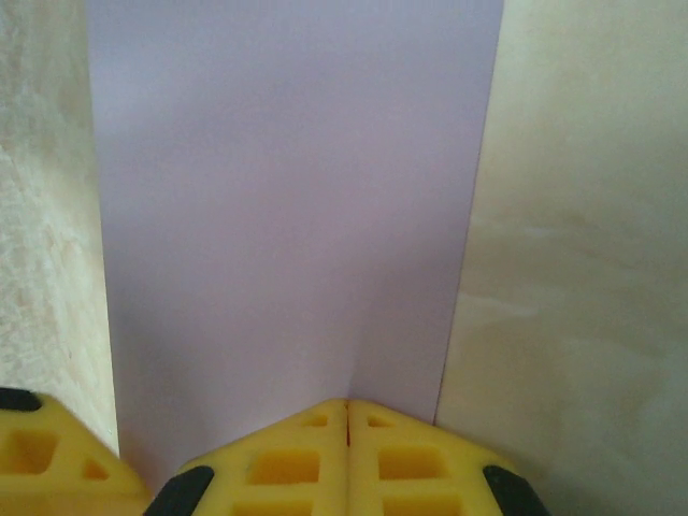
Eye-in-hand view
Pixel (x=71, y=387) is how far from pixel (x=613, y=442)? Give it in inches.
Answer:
about 11.3 in
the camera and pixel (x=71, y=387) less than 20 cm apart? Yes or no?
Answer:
no
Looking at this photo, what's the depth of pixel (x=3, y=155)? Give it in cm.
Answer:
about 27.7 cm
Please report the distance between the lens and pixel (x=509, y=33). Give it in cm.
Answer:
about 6.1 cm
